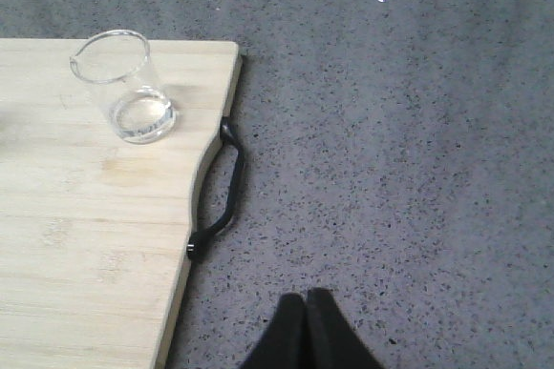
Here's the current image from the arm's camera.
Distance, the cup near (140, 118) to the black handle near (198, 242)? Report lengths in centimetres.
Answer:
9.9
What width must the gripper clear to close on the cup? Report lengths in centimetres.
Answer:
4.4
